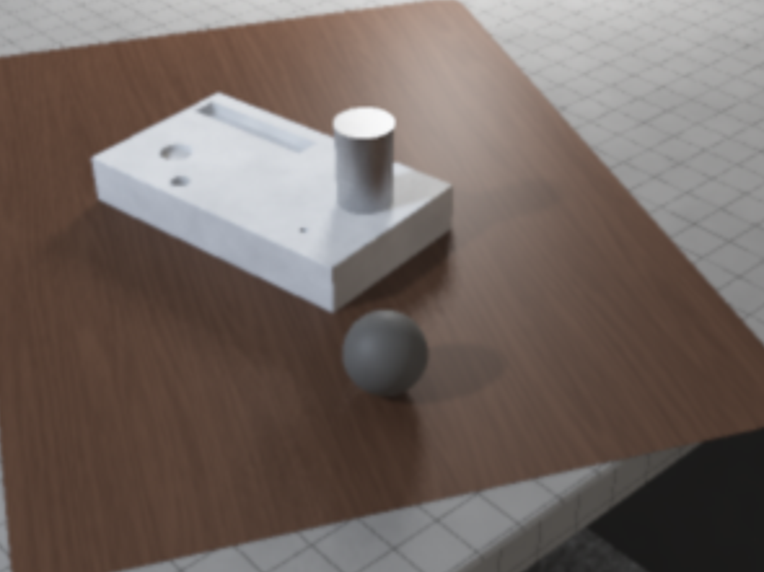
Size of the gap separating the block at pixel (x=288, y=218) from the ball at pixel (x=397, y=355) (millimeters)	47
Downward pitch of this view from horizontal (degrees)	35
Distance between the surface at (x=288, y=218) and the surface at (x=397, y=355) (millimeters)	139
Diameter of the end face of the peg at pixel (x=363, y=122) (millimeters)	32
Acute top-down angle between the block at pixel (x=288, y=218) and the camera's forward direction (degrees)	50
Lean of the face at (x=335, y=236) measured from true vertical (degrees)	90
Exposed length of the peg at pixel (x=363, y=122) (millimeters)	48
